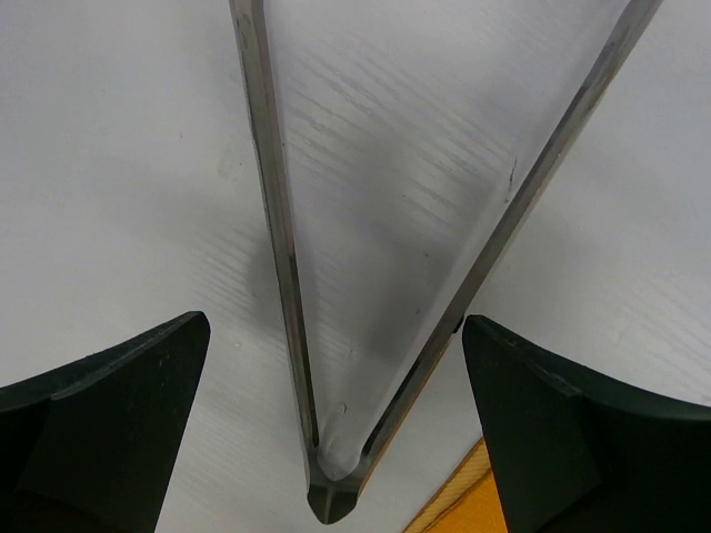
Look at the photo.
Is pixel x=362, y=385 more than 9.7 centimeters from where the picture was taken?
yes
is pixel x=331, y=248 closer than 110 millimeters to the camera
no
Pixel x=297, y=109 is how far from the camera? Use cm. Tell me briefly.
The range from the camera to pixel x=297, y=109 is 16 centimeters.
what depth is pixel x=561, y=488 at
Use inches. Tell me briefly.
Pixel x=561, y=488 sits 3 inches from the camera.
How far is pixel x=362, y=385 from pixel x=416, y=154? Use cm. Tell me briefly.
Taking depth into account, pixel x=362, y=385 and pixel x=416, y=154 are 10 centimeters apart.
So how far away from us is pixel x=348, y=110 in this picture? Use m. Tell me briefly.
The estimated depth of pixel x=348, y=110 from the camera is 0.16 meters.
